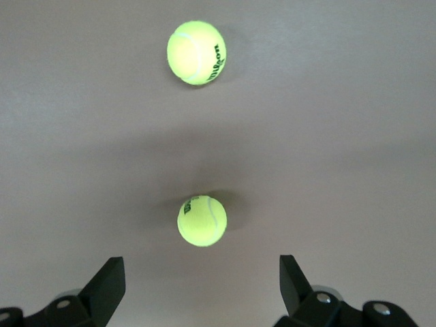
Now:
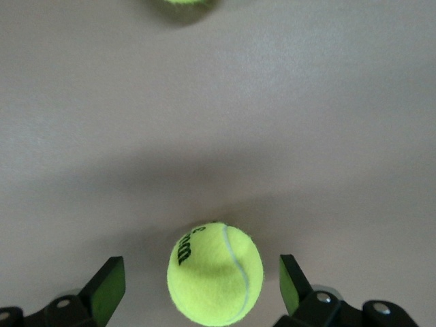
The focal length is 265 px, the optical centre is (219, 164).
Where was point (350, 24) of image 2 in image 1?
[285, 95]
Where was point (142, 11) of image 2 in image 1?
[172, 79]
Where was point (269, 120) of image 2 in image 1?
[237, 143]
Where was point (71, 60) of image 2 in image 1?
[132, 101]
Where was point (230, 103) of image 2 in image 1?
[217, 132]
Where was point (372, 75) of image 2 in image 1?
[295, 123]
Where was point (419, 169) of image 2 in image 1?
[319, 175]
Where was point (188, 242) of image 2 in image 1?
[189, 203]
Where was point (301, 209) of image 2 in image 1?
[252, 192]
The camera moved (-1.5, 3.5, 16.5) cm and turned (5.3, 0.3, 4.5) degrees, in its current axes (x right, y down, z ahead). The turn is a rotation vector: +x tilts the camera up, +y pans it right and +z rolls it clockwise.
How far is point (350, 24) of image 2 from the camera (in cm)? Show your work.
In image 1: (285, 95)
Lens distortion: small
With the camera's turn undone = (285, 95) rotated by (-5.3, -0.3, -4.5) degrees = (278, 116)
Parallax in y = 116 − 24 = 92 px
Pixels from centre = 116 − 164 = -48 px
Depth = (focal length × move down − pixels from centre × move ahead) / parallax = (265 × 3.5 − (-48) × 16.5) / 92 = (927.5 − (-792)) / 92 = 1719.5 / 92 = 18.7 cm
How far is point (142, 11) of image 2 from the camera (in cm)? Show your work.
In image 1: (172, 79)
Lens distortion: small
With the camera's turn undone = (172, 79) rotated by (-5.3, -0.3, -4.5) degrees = (166, 109)
Parallax in y = 109 − 11 = 98 px
Pixels from centre = 109 − 164 = -55 px
Depth = (focal length × move down − pixels from centre × move ahead) / parallax = (265 × 3.5 − (-55) × 16.5) / 98 = (927.5 − (-907.5)) / 98 = 1835 / 98 = 18.7 cm
